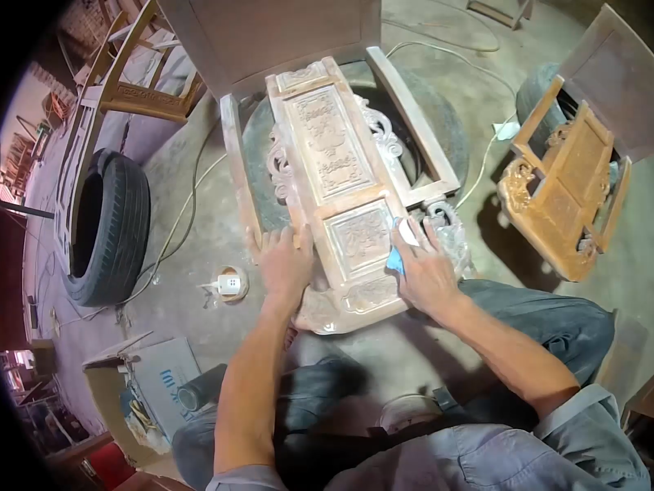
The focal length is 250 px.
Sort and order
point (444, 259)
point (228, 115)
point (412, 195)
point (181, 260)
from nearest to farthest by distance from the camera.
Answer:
point (444, 259) < point (412, 195) < point (228, 115) < point (181, 260)

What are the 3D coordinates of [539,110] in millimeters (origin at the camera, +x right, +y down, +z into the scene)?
(572, -396, 437)

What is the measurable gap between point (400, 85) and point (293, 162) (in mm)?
294

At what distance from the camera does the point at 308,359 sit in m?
0.553

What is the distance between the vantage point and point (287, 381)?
0.429m

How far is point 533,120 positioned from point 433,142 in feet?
1.212

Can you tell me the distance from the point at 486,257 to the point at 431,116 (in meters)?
0.411

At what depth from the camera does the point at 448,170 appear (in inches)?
17.09

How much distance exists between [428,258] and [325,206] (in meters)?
0.206

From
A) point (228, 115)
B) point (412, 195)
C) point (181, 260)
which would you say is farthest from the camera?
point (181, 260)

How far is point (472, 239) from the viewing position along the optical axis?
24.32 inches

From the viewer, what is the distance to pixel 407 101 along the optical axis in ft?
1.500

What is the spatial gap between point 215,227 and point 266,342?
0.501 meters

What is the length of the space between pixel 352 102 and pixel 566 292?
2.678 feet

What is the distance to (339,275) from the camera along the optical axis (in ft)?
1.425

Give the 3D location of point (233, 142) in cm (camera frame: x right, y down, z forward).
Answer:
(-20.8, -22.0, 48.7)

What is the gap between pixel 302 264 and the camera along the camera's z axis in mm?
421

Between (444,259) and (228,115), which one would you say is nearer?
(444,259)

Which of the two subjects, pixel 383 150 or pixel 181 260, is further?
pixel 181 260

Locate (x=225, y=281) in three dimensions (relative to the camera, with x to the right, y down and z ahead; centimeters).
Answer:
(-27.2, 9.3, 62.7)

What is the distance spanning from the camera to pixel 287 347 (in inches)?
23.29

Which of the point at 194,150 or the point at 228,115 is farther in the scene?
the point at 194,150

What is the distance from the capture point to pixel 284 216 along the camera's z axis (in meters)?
0.492
